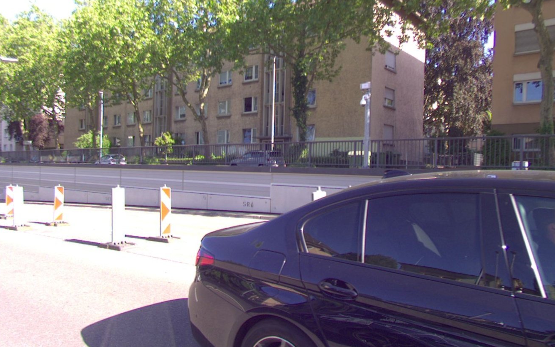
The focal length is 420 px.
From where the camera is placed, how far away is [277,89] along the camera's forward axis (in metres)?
37.4

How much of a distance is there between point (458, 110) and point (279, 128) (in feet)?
59.8

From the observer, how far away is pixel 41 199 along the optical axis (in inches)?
1268

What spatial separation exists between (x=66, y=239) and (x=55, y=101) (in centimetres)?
4058

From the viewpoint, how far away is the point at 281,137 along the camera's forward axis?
35.0m

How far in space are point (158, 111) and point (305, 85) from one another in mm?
24071

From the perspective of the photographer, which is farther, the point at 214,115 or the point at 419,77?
the point at 214,115

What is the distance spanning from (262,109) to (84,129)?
3256cm

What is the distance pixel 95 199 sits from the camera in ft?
88.3

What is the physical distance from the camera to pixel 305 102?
26.7 metres

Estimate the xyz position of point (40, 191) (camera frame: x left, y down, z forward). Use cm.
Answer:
(1865, 135, 3253)

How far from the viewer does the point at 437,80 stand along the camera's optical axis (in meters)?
42.4

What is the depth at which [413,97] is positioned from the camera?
35847 mm

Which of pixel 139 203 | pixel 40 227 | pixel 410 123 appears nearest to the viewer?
pixel 40 227

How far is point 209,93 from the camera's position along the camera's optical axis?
4076 cm

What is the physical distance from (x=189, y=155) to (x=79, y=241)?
3024 centimetres

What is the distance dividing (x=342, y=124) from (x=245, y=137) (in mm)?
10259

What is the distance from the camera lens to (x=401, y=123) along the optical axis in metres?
33.9

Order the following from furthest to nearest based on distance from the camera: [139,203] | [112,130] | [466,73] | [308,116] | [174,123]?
[112,130], [174,123], [466,73], [308,116], [139,203]

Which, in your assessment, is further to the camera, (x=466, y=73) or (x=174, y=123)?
(x=174, y=123)

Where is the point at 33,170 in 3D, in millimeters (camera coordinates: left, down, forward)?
(19786, -237, 33497)

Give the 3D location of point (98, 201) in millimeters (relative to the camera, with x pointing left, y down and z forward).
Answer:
(11538, 1714, 26729)

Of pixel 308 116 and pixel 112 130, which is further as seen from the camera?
pixel 112 130
